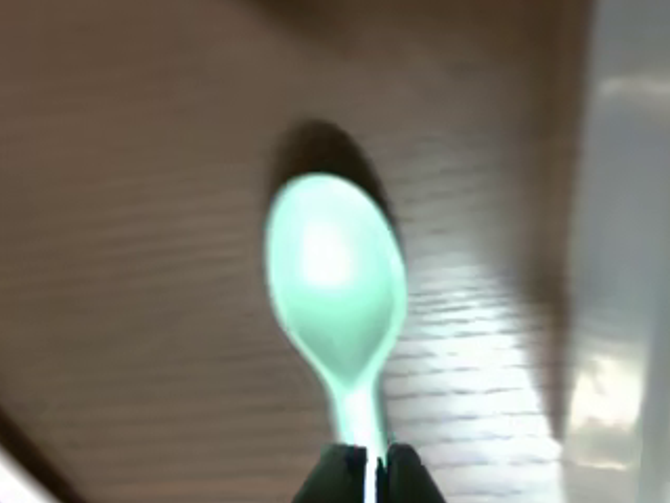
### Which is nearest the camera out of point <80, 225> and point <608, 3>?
point <608, 3>

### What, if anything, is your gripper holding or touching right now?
My black gripper tips are at the handle of a mint green spoon and seem to be gripping it.

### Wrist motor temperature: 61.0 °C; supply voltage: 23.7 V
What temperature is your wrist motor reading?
61.0 °C

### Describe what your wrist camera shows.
A mint green spoon is at the black gripper tips above a dark wood-grain surface, with a shiny greyish object along the right side.

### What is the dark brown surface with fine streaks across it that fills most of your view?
A wood-grain surface

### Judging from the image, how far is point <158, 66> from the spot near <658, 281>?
13.2 cm

